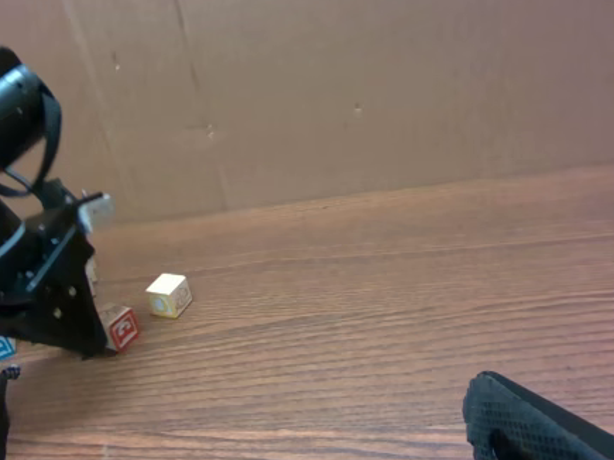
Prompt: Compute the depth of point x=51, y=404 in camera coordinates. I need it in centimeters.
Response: 34.8 centimeters

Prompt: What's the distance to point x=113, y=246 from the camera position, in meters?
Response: 0.599 meters

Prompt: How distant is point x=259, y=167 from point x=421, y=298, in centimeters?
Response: 29.9 centimeters

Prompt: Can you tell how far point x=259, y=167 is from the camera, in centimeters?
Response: 61.6 centimeters

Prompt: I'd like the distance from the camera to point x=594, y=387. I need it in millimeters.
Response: 310 millimeters

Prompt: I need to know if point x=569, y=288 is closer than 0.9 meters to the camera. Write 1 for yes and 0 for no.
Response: 1

